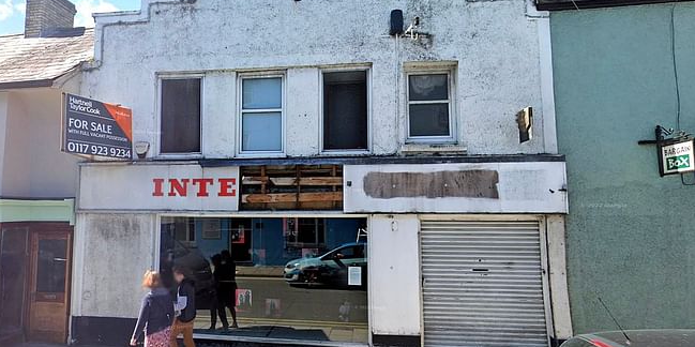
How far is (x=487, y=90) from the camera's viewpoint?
6.81 metres

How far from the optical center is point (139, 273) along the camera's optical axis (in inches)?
281

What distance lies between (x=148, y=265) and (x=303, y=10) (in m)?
5.33

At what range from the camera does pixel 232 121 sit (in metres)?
7.24

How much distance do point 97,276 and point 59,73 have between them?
3741 mm

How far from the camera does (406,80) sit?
7093 millimetres

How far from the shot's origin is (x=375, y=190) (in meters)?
6.74

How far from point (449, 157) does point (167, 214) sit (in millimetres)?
4982

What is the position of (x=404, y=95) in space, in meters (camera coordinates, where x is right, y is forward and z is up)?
(0.98, 6.98, 1.35)

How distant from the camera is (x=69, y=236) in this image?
7.38 meters

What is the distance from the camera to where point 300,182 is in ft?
22.9

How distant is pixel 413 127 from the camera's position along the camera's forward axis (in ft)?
23.4

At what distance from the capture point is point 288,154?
23.3ft

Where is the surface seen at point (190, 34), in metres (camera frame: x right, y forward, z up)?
(-2.94, 7.41, 2.59)

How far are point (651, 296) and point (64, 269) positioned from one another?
9.93 m

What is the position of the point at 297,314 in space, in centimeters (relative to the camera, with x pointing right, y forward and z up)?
(-93, 753, -260)

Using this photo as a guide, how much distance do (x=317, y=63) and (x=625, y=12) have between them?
17.0ft

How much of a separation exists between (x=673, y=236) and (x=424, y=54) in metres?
4.83
